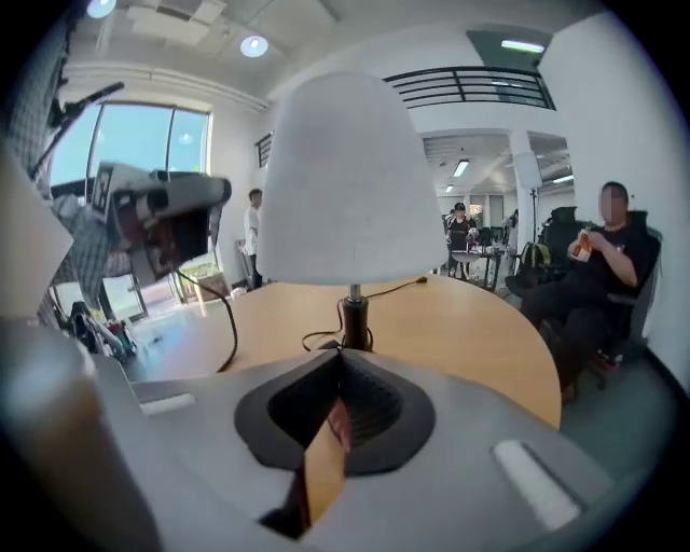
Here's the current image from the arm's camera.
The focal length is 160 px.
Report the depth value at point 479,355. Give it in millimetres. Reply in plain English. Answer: The distance between the lens and point 479,355 is 215 millimetres.
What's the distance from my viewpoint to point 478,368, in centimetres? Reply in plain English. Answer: Point 478,368 appears at a camera distance of 19.1 centimetres.
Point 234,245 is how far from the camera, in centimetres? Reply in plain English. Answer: In this image, the depth of point 234,245 is roughly 314.6 centimetres.
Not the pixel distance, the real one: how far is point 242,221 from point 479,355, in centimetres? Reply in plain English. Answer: The real-world distance between point 242,221 and point 479,355 is approximately 410.0 centimetres.
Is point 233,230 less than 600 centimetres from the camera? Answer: yep
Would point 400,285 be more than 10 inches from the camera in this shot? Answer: yep
